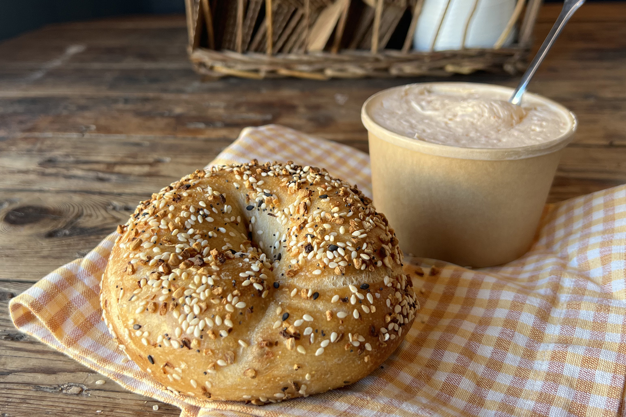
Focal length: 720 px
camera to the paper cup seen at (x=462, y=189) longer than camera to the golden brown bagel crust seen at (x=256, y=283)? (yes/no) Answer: yes
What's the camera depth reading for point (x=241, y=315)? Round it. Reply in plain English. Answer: The estimated depth of point (x=241, y=315) from the camera is 26 cm.
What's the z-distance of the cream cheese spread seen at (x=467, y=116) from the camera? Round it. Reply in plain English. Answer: The estimated depth of the cream cheese spread seen at (x=467, y=116) from the camera is 34 cm.
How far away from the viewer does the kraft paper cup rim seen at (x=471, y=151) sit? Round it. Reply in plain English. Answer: The z-distance from the camera to the kraft paper cup rim seen at (x=471, y=151) is 31 cm.
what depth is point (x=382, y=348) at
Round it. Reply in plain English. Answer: The camera is separated from point (x=382, y=348) by 27 cm.
